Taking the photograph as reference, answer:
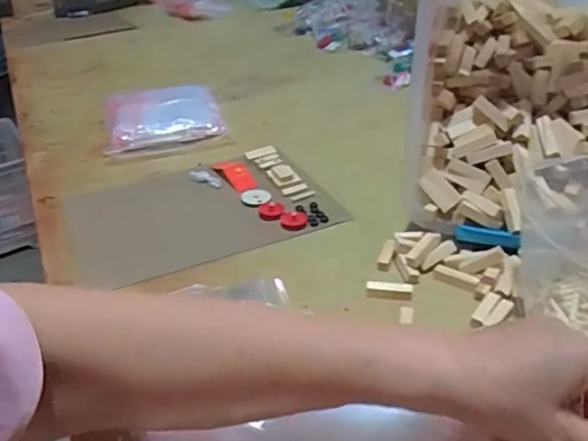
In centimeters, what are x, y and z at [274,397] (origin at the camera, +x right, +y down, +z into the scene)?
(-1.1, 9.7, 31.4)

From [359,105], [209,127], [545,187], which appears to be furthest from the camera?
[359,105]

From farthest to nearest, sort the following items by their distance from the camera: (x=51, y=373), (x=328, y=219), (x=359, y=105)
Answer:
1. (x=359, y=105)
2. (x=328, y=219)
3. (x=51, y=373)

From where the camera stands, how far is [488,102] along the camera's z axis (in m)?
0.542

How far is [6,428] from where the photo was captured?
0.888ft

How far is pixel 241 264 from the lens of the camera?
57.9 centimetres

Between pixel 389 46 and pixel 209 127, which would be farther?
pixel 389 46

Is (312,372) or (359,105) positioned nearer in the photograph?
(312,372)

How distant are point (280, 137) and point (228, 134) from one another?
0.078m

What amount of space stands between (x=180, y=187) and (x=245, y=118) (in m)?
0.216

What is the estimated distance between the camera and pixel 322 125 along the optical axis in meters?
0.872

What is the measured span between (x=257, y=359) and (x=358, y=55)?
0.974 m

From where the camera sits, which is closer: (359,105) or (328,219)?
(328,219)

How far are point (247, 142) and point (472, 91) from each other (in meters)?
0.365

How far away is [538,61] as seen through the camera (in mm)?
549

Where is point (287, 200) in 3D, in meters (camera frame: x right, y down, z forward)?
(-0.007, -0.024, 0.675)

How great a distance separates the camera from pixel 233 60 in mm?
1238

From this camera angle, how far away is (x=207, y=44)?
1381 mm

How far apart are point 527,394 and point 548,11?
43.6 centimetres

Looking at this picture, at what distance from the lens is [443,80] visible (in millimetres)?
561

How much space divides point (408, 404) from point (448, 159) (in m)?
0.303

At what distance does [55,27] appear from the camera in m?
1.538

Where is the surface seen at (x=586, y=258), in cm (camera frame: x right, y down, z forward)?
(25.5, 3.3, 49.8)
